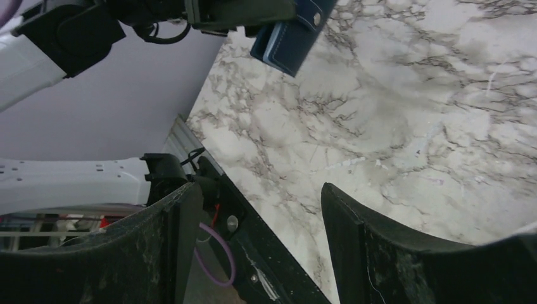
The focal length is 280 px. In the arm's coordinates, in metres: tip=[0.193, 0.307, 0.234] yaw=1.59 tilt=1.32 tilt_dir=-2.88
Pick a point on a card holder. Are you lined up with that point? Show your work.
Card holder: at (285, 38)
Where the gripper would land if lowered vertically: (404, 219)
Gap right in the picture ≈ -0.015 m
Gap up in the picture ≈ 0.143 m
Picture right, in the arm's axes = (cos(yaw), sin(yaw)) = (cos(1.59), sin(1.59)) = (-0.019, 1.000)
Picture up, in the arm's axes = (-sin(yaw), cos(yaw)) = (-1.000, -0.019)
Move = gap right × picture right + gap up × picture up = -0.015 × (-0.019, 1.000) + 0.143 × (-1.000, -0.019) = (-0.143, -0.018) m
Goal = tip + move = (0.193, 0.307) + (-0.143, -0.018) = (0.050, 0.289) m
Distance to move = √((-0.143)² + (-0.018)²) = 0.144 m
Lined up (within 0.02 m)? 0.144 ≥ 0.02, so no
